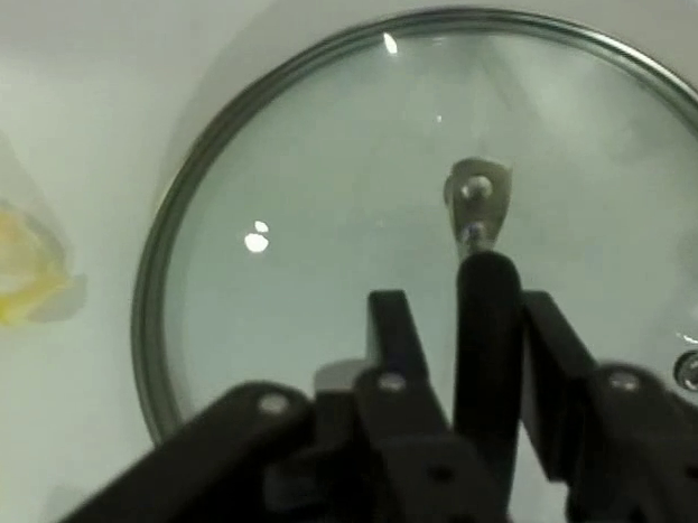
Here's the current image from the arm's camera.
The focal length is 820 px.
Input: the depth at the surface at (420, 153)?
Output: From the viewpoint of this photo, the surface at (420, 153) is 21.5 cm away.
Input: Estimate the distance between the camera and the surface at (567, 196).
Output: The surface at (567, 196) is at a depth of 21.6 cm.
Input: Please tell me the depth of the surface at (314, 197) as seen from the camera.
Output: The surface at (314, 197) is at a depth of 21.8 cm.
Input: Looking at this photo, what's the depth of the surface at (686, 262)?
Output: Relative to the camera, the surface at (686, 262) sits at a depth of 21.9 cm.
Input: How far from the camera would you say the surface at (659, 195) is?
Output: The depth at the surface at (659, 195) is 21.5 cm.
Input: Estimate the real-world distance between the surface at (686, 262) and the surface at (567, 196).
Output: The 3D distance between the surface at (686, 262) and the surface at (567, 196) comes to 3.6 cm.
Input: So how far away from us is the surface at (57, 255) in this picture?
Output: From the viewpoint of this photo, the surface at (57, 255) is 22.4 cm away.
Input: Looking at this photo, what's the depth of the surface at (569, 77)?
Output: From the viewpoint of this photo, the surface at (569, 77) is 21.0 cm away.
